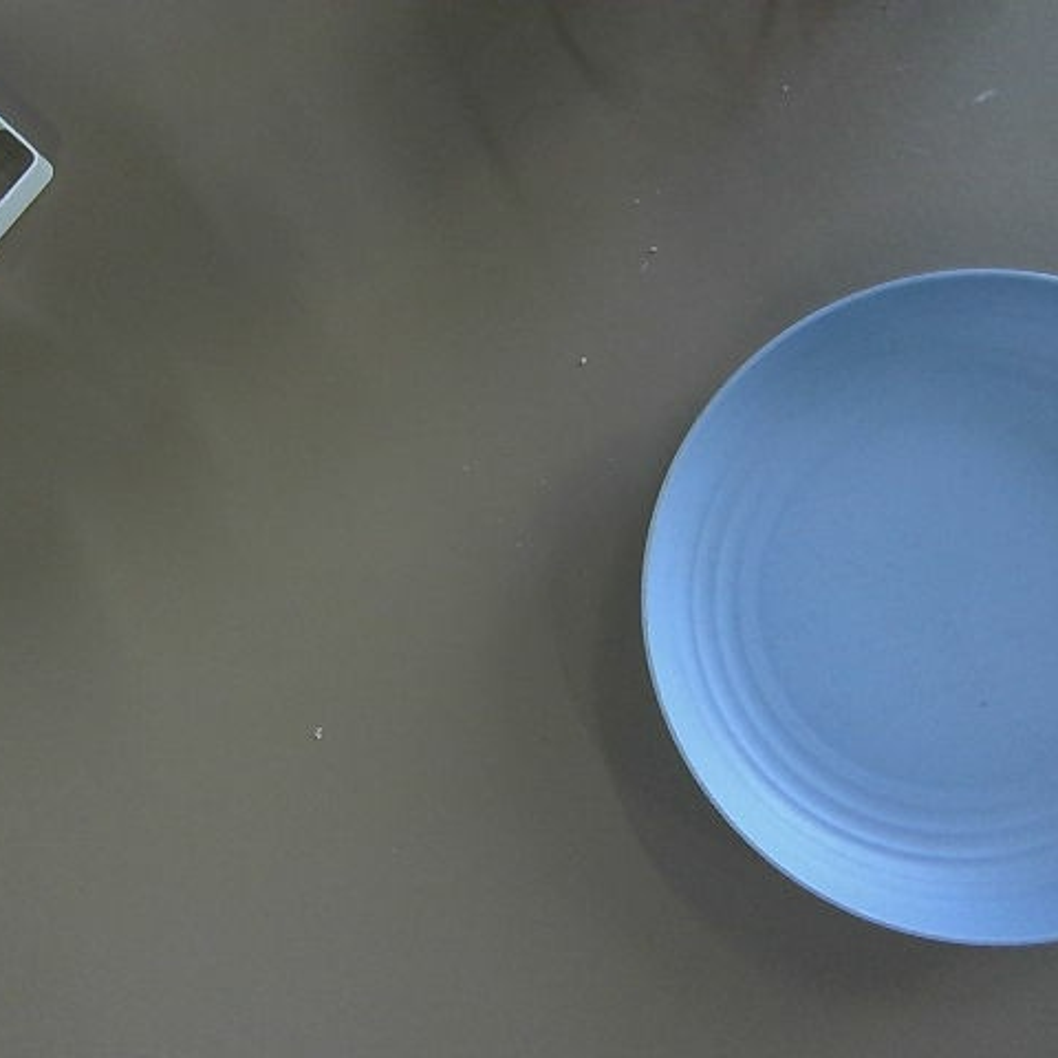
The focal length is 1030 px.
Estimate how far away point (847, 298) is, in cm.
34.9
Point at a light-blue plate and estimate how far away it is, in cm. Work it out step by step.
Location: (902, 596)
Opposite edges: (869, 289), (869, 920)
Span in pixels = 920 - 289 = 631 px
True span: about 21.4 cm
Depth = focal length * true span / span in pixels = 1030 * 21.4 / 631 = 34.9 cm
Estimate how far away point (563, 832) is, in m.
0.378
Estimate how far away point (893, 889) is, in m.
0.352
